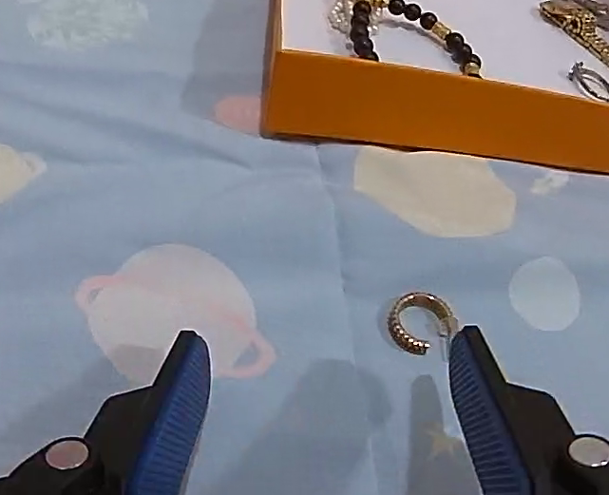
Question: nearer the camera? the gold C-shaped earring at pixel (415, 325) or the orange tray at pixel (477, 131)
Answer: gold C-shaped earring

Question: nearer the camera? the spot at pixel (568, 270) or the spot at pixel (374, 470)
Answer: spot at pixel (374, 470)

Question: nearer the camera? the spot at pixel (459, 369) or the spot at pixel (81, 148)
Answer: spot at pixel (459, 369)

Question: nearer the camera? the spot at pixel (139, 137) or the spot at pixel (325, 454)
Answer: spot at pixel (325, 454)

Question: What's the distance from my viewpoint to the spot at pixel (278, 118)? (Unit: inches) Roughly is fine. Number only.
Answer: 7

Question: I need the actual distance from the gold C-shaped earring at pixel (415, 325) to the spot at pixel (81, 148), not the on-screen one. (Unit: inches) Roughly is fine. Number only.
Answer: 5

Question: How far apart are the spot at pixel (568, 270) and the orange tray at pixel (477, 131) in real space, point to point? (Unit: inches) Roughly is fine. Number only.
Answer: 2

